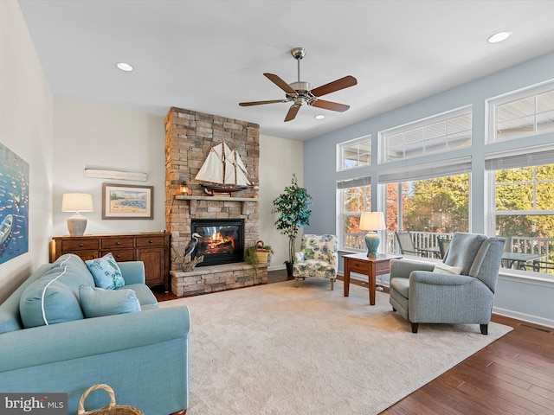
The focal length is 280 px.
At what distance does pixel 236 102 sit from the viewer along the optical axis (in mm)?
4457

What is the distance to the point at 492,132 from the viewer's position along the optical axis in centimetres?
368

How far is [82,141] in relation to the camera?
444 cm

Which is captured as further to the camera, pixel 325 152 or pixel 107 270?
pixel 325 152

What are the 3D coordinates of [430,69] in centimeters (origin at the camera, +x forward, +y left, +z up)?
(344, -187, 168)

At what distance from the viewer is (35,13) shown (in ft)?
8.04

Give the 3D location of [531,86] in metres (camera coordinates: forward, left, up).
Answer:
(3.28, -2.95, 1.41)

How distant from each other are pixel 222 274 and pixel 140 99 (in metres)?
3.06

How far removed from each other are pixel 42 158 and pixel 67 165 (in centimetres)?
95

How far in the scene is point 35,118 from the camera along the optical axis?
305cm

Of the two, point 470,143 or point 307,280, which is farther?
point 307,280

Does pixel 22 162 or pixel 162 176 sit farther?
pixel 162 176

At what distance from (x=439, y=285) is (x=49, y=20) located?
14.8ft

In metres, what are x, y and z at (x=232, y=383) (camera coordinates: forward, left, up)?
(2.11, 0.33, -1.32)

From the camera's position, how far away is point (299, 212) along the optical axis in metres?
5.68

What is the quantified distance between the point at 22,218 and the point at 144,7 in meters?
2.05

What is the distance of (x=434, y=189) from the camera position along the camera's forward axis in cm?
441

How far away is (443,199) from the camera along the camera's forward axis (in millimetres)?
4297

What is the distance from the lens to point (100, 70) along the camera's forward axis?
11.3ft

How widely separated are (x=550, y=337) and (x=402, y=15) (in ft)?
11.3

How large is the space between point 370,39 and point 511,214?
9.10 ft

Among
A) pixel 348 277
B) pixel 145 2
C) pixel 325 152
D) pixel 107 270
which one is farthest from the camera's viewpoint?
pixel 325 152

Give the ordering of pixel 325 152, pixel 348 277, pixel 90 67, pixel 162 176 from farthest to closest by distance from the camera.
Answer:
pixel 325 152
pixel 162 176
pixel 348 277
pixel 90 67
